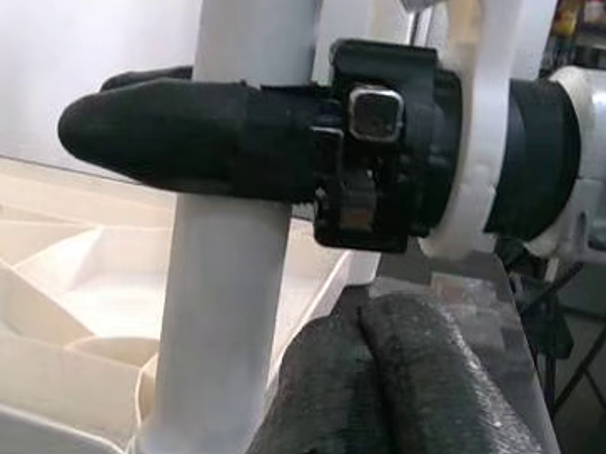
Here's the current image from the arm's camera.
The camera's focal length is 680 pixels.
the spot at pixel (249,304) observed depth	20.9cm
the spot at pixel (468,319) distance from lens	45.2cm
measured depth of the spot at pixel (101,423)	24.5cm
